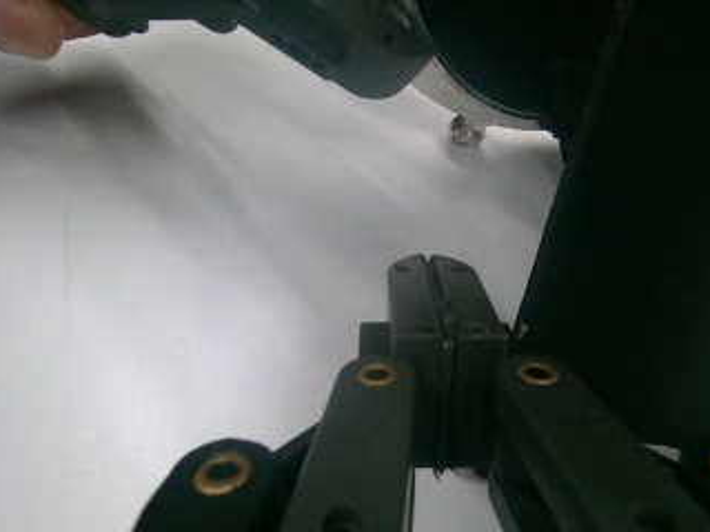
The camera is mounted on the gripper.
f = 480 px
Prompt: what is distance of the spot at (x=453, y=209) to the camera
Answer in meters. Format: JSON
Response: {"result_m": 0.151}

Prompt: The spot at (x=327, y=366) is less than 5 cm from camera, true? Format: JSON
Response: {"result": false}

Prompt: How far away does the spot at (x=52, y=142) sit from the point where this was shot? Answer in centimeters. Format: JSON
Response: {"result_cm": 18.2}

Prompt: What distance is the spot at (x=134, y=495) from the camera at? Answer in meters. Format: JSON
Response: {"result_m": 0.113}

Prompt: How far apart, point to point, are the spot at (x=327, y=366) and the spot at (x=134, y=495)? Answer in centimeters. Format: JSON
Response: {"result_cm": 5.2}

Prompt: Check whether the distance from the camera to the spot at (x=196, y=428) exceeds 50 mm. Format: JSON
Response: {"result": true}

